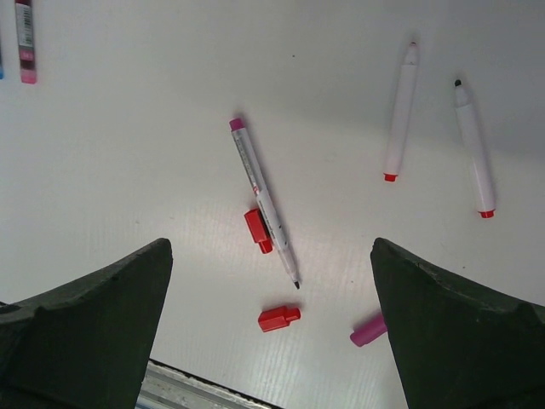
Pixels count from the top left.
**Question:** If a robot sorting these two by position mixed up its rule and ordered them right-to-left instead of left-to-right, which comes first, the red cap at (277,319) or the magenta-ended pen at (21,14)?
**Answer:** the red cap

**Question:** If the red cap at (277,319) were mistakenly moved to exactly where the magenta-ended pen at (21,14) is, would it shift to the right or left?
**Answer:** left

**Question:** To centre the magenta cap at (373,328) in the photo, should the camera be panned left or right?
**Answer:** right

